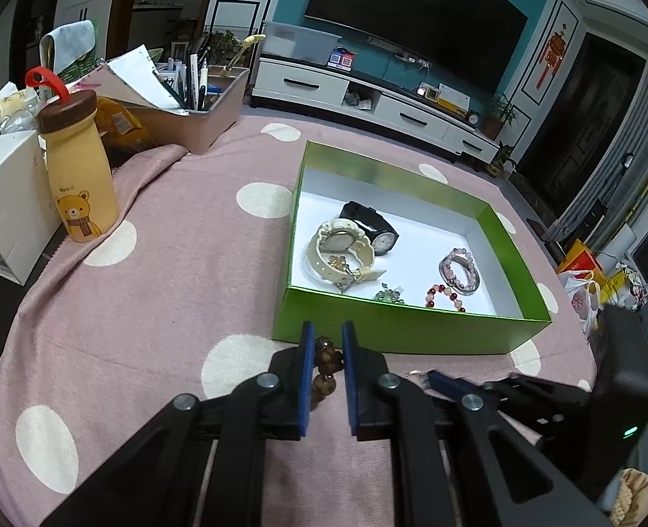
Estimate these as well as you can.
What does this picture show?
A black gripper holds some brown beads in front of an open green box containing watches and bracelets on a polka-dot tablecloth.
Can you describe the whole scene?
A table covered with a pink cloth with white dots holds an open green box of watches and bracelets, a yellow bottle with a bear on it, and a bin of pens and papers. A black gripper reaches in from the bottom with brown beads at its tips, and another dark mechanical arm is at the right. Behind the table are a white cabinet, a large dark screen on a teal wall and a dark door.
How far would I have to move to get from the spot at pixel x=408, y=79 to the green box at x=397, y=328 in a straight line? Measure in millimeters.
2222 mm.
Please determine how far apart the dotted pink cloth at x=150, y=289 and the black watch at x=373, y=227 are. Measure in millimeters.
235 mm.
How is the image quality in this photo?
The scene is evenly lit and mostly clear, with fairly muted colours.
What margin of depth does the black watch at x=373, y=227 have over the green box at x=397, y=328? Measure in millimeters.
112 mm.
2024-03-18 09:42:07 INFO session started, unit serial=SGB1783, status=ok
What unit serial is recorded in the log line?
The unit serial is SGB1783.
